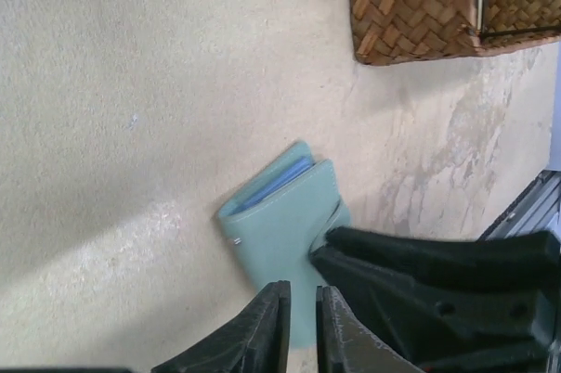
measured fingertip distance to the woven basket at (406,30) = 16.9 cm
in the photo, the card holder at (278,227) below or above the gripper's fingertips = Above
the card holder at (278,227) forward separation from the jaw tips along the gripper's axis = 7.1 cm
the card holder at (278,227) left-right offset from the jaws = Left by 1.8 cm
